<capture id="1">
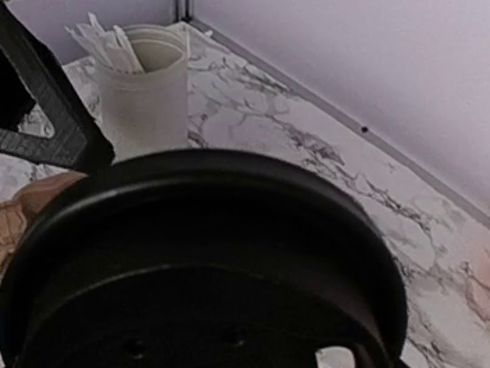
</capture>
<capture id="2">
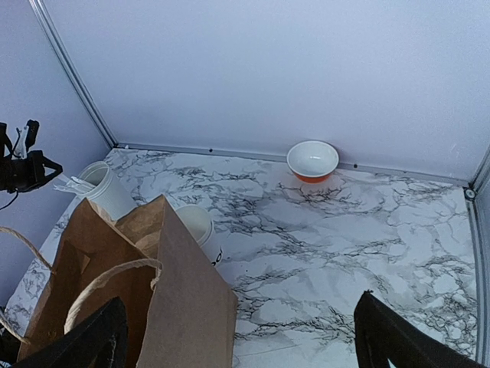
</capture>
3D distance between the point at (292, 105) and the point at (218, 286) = 41.6 cm
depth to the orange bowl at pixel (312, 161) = 61.2 cm
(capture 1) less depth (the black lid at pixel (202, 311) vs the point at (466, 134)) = the black lid at pixel (202, 311)
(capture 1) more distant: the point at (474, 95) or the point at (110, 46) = the point at (474, 95)
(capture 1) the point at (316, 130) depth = 66.7 cm
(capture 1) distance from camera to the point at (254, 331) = 7.8 cm
